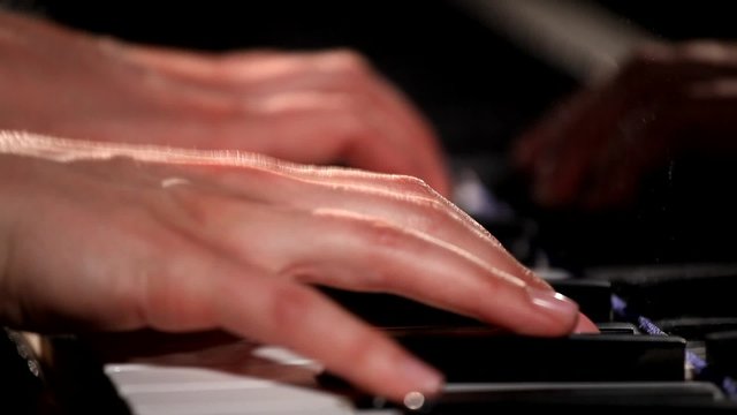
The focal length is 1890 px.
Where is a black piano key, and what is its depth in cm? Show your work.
Location: (571, 393)
Opposite edges: (405, 402), (721, 393)
Span in pixels = sqrt((721 - 405)**2 + (402 - 393)**2) = 316 px
True span ~ 7.8 cm
Depth = focal length * true span / span in pixels = 1890 * 7.8 / 316 = 46.7 cm
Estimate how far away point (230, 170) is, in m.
0.524
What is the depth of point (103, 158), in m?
0.527
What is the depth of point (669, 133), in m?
0.661
